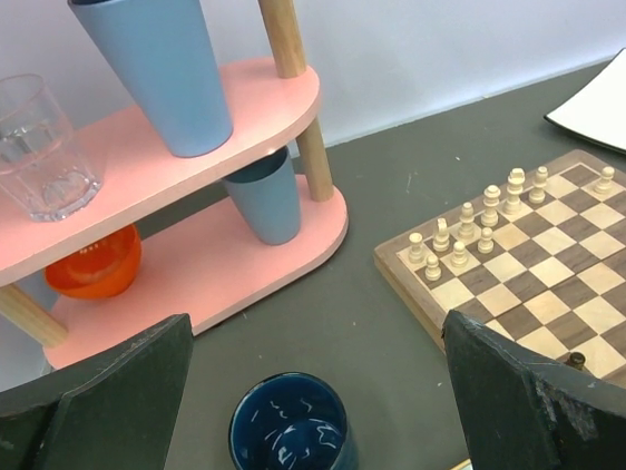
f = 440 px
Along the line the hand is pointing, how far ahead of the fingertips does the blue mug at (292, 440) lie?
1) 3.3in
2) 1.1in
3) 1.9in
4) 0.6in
3)
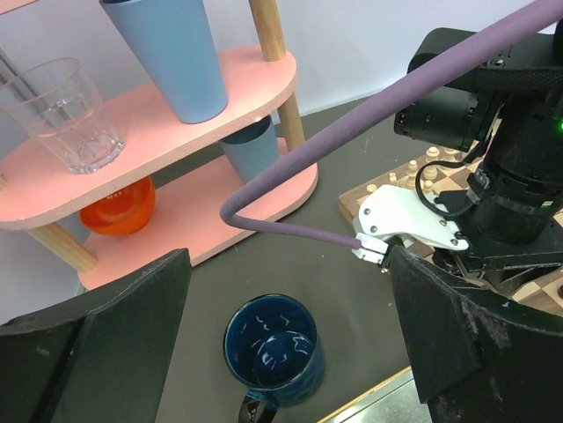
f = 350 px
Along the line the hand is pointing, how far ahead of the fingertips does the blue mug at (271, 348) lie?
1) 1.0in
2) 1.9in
2)
